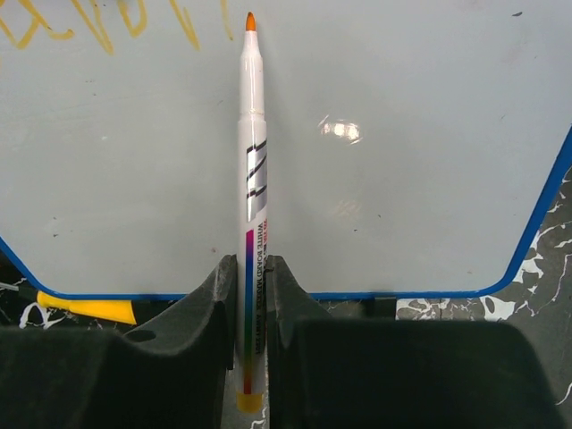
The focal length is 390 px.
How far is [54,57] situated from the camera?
0.477 ft

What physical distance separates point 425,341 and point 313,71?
0.421 ft

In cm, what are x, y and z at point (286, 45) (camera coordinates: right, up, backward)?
(0.0, 6.1, -13.9)

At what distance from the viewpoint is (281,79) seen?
0.148 m

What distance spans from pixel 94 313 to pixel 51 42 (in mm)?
185

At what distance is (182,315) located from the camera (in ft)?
0.276

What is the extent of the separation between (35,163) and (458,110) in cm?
19.0

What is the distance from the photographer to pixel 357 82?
14.8cm

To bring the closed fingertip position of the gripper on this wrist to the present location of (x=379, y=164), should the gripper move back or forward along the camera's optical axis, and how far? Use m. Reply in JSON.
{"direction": "forward", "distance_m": 0.024}

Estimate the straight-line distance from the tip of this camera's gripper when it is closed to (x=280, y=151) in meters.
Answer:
0.053

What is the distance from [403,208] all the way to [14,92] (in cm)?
17.9

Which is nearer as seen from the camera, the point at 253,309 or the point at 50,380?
the point at 50,380

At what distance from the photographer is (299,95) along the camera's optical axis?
15.2 cm

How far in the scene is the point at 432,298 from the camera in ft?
0.781

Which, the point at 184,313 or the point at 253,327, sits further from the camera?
the point at 253,327

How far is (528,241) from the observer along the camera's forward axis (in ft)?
0.662

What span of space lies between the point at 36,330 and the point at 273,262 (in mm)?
99

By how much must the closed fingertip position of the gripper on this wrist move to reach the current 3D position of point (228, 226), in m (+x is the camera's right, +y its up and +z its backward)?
(-0.017, 0.013, -0.054)

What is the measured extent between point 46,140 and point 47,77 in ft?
0.106

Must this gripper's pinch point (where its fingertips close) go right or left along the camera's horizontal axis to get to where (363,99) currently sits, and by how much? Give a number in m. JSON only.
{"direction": "right", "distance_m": 0.043}

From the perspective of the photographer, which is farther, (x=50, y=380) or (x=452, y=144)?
(x=452, y=144)

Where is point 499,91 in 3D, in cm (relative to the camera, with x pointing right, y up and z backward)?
(8.0, 4.6, -14.8)

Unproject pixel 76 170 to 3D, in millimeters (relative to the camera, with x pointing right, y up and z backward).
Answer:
(-101, 21, -182)

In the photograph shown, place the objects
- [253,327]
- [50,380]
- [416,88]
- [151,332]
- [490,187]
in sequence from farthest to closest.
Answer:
[490,187] → [416,88] → [253,327] → [151,332] → [50,380]

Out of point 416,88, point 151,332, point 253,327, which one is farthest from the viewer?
point 416,88

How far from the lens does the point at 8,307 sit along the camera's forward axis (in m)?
0.284

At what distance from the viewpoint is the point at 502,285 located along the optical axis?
0.226 metres
